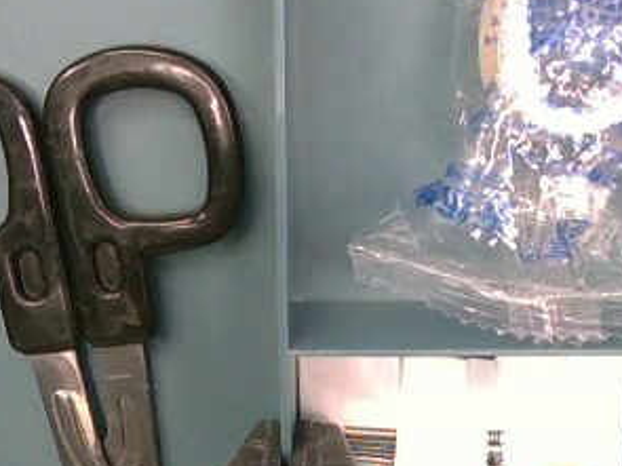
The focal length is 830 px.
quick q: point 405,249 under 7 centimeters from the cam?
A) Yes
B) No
B) No
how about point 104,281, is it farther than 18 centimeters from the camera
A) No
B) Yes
A) No
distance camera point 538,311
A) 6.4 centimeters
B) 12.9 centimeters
B) 12.9 centimeters
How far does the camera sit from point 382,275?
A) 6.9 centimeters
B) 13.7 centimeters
B) 13.7 centimeters
